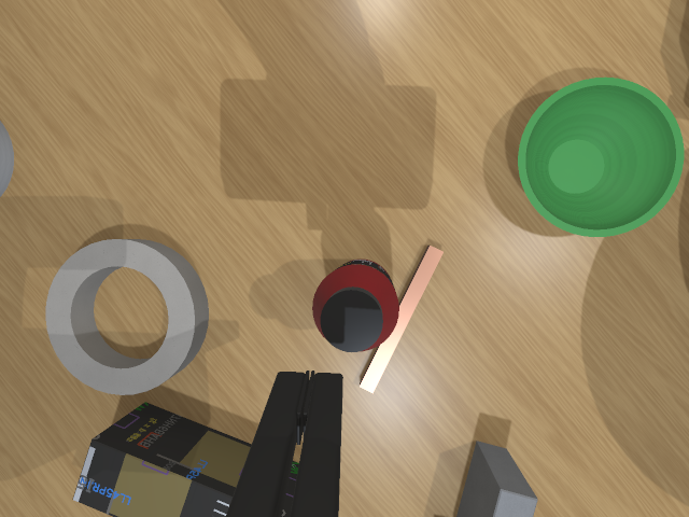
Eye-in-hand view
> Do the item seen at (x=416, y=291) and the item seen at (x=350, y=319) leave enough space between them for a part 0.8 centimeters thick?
no
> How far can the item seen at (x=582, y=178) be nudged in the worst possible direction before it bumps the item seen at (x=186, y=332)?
about 23.9 centimeters
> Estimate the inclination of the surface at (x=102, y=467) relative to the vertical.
about 90°
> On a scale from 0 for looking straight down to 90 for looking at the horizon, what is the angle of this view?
about 5°
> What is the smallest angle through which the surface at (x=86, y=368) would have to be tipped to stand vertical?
about 90°
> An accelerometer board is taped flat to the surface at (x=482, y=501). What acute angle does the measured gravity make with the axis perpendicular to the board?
about 90°
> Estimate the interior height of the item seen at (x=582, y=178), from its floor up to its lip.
about 3.0 centimeters
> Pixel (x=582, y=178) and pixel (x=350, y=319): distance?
about 20.8 centimeters
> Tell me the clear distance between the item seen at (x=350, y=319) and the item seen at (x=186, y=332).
about 9.6 centimeters
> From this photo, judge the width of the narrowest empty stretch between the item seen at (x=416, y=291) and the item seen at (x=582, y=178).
about 6.4 centimeters
